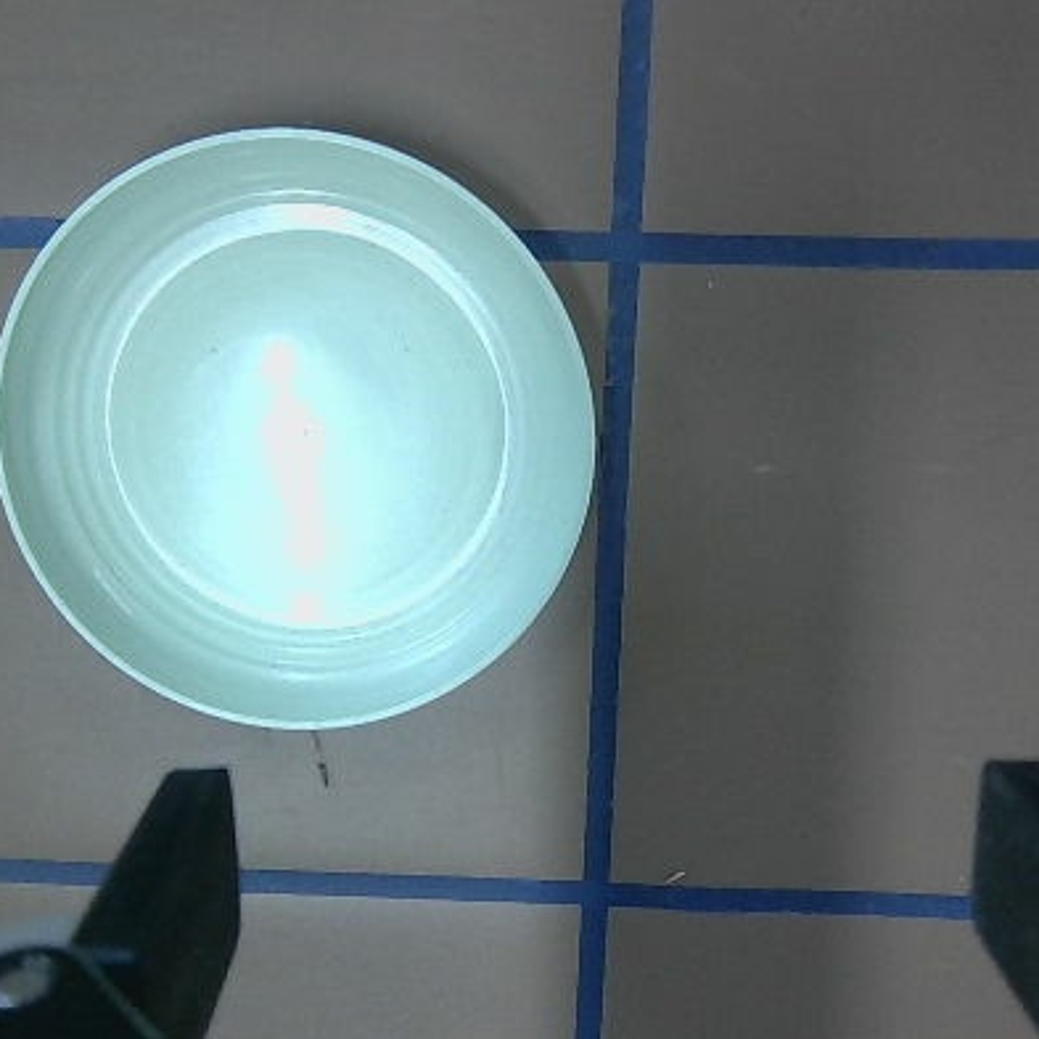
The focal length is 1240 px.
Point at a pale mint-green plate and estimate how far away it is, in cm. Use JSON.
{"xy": [292, 408], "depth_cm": 41.9}
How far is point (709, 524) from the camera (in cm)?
42.9
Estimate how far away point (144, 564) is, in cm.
42.8
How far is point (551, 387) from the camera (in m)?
0.403
